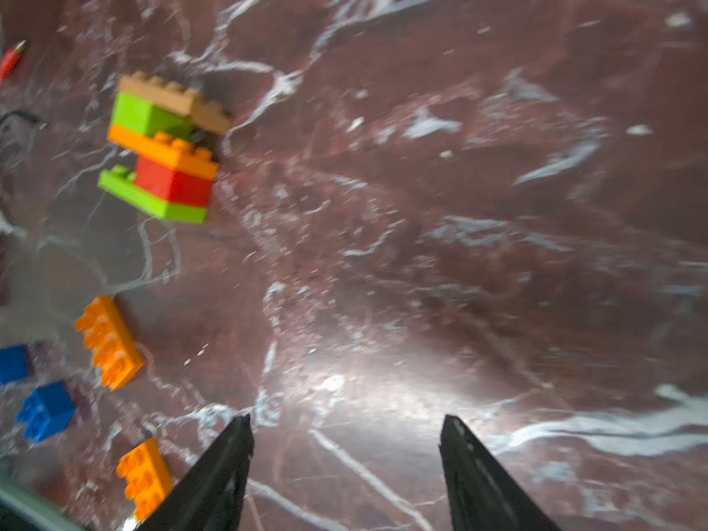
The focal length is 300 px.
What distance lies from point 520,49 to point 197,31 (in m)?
0.20

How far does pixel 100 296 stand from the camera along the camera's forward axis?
0.767ft

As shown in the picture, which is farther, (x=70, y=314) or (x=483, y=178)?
(x=70, y=314)

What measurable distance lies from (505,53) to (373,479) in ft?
0.71

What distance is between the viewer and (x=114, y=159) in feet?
0.76

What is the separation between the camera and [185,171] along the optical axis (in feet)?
0.58

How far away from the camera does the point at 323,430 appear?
0.18 metres

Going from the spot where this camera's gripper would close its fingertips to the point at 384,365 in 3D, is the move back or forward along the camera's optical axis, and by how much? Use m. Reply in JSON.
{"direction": "forward", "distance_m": 0.070}

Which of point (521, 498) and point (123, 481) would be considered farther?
point (123, 481)

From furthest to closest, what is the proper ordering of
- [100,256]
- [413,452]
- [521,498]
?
1. [100,256]
2. [413,452]
3. [521,498]

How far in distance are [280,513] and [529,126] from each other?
0.25 meters

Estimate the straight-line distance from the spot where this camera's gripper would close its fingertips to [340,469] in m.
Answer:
0.10

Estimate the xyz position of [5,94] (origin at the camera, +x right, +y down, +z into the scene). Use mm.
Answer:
(-348, -159, 282)

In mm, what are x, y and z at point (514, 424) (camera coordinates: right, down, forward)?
(76, 70, 146)

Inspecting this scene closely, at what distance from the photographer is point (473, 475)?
74 mm

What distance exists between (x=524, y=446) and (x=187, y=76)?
0.29 meters

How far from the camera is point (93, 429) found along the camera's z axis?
0.25 meters

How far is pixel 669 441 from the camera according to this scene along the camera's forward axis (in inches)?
5.04

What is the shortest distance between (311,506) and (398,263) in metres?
0.15

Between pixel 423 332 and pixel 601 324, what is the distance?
7.6 centimetres

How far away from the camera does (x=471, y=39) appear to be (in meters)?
0.14

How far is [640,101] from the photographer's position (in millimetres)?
126

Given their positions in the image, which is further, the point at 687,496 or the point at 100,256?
the point at 100,256

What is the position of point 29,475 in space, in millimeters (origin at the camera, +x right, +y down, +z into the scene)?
(-325, 196, 290)

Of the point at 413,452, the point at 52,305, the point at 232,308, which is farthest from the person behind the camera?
the point at 52,305

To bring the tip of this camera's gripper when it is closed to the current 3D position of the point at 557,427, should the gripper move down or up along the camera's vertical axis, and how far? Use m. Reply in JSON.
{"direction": "down", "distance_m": 0.020}

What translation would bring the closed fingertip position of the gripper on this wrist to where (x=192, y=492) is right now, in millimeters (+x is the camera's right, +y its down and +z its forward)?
(-32, -3, -32)
